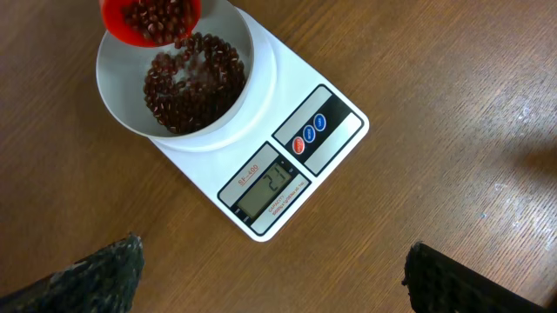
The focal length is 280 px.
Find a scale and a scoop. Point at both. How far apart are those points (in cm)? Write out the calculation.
Scale: pixel (258, 162), depth ≈ 25.5 cm
Scoop: pixel (118, 29), depth ≈ 17.3 cm
Gap across the image ≈ 11.6 cm
Depth gap = 25.5 − 17.3 = 8.2 cm
Distance = √(gap across the image² + depth gap²) = √(11.6² + 8.2²) = 14.2 cm
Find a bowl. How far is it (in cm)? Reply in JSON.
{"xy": [124, 60], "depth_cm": 23.0}
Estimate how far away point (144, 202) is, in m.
0.281
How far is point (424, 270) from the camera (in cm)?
8.8
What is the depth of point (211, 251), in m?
0.268
